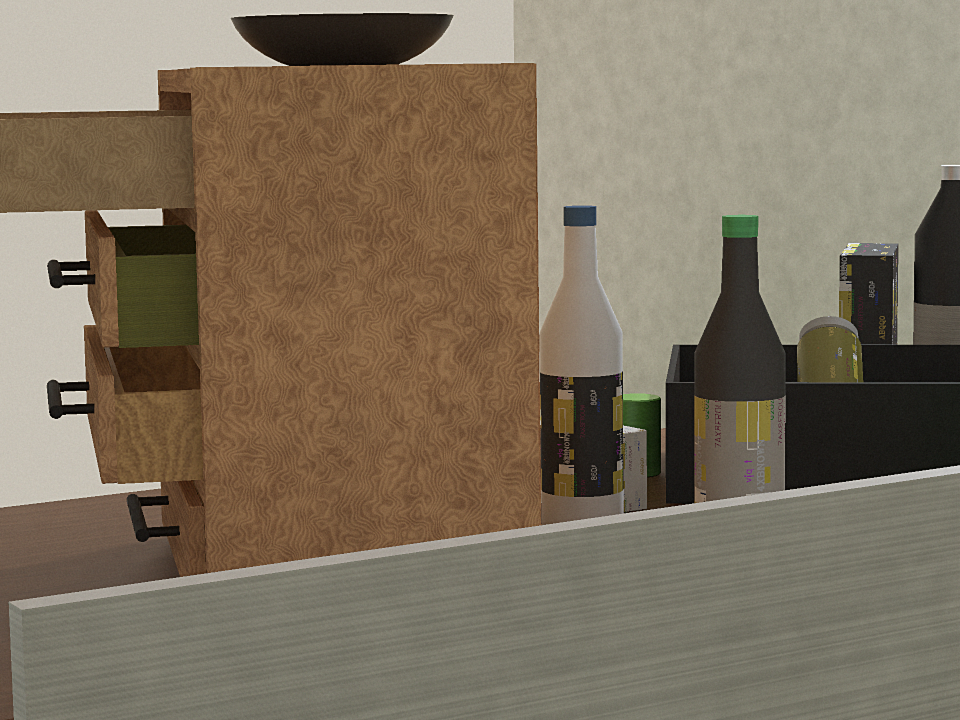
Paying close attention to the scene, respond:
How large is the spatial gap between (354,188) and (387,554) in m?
0.447

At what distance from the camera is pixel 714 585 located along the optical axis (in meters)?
1.313

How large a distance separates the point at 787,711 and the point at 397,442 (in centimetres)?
39.3

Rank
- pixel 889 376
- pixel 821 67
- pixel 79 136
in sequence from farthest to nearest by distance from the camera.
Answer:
pixel 821 67 > pixel 889 376 > pixel 79 136

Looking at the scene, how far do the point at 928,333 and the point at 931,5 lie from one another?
4023 millimetres

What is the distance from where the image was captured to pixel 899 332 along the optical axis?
6.430m

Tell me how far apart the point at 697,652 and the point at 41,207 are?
59.3 centimetres

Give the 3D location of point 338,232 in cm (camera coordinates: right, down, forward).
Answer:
(-10.5, -9.4, 157.3)

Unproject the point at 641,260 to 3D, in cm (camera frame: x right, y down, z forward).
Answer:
(55.1, -34.0, 724.7)

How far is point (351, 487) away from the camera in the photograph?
62.99 inches

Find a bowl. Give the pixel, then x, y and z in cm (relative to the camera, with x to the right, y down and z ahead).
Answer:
(342, 37), at (-10.7, -25.1, 165.0)

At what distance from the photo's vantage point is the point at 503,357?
5.289 feet

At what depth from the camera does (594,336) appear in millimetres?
1908

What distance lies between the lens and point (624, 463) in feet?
6.701

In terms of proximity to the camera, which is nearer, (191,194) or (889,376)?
(191,194)

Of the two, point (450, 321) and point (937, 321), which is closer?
point (450, 321)

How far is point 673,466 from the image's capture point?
2.085m

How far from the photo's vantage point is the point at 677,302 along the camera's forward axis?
7.135 metres
